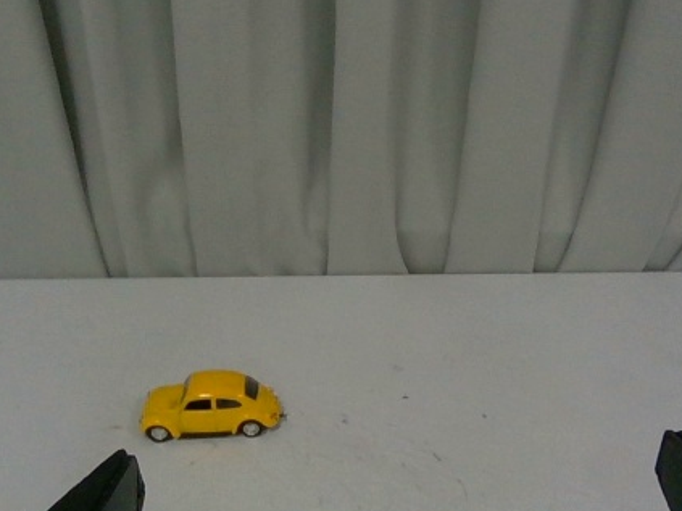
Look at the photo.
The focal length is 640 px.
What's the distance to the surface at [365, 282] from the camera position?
It's 70.7 cm away.

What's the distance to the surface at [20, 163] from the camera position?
It's 59.5 cm away.

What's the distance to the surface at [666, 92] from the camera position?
It's 57.5 cm away.

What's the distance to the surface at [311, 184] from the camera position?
It's 63.1 cm away.

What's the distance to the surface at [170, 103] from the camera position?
It's 59.0 cm away.

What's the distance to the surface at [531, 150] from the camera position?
It's 60.3 cm away.

